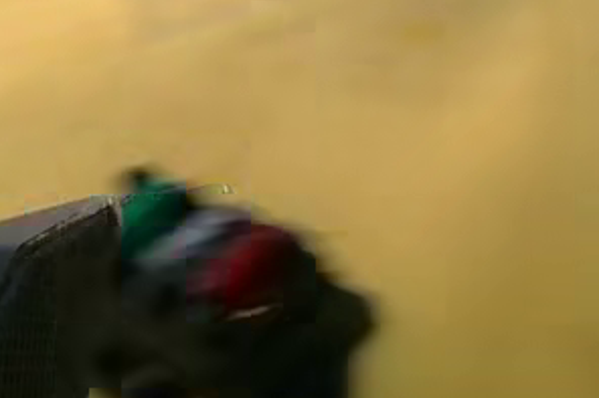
The red fuse is approximately 1.3cm in width.
The longest side of the red fuse is approximately 1.8cm.
